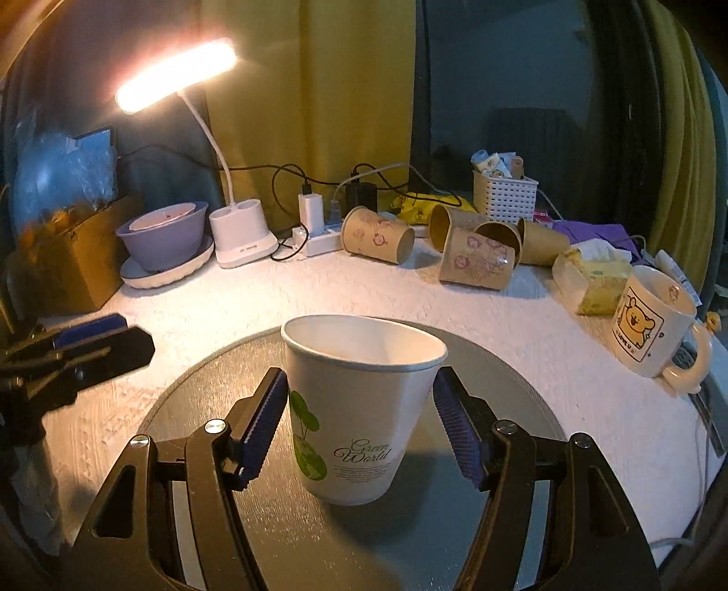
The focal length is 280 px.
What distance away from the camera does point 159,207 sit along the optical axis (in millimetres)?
434

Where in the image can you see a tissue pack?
(591, 282)

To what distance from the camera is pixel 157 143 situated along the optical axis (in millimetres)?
355

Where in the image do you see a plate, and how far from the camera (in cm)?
(171, 276), 33.2 cm

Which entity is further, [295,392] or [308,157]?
[308,157]

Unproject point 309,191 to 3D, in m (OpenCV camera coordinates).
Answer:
(-0.080, -0.170, 0.418)

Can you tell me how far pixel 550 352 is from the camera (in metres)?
0.219

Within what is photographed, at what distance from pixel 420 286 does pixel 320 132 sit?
29.0 cm

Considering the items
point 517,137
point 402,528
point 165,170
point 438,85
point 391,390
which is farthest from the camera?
point 517,137

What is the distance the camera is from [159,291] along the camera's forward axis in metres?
0.331

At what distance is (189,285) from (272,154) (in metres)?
0.252

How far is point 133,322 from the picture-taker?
27.0cm

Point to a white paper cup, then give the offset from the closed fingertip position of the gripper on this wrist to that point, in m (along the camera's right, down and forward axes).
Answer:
(359,408), offset (-0.001, 0.001, -0.039)

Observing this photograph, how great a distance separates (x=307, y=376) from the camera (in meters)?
0.094

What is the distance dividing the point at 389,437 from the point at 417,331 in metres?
0.055

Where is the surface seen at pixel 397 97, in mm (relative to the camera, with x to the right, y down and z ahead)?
(60, -316, 357)

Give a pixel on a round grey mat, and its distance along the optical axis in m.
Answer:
(219, 381), 0.205 m

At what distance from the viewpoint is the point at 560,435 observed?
0.144 meters

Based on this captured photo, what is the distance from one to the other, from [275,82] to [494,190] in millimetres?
403

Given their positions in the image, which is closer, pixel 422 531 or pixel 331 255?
pixel 422 531

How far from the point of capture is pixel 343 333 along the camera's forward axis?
14.5 centimetres

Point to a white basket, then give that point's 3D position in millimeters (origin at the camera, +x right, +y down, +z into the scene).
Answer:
(503,196), at (235, -168, 396)

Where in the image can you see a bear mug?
(650, 323)
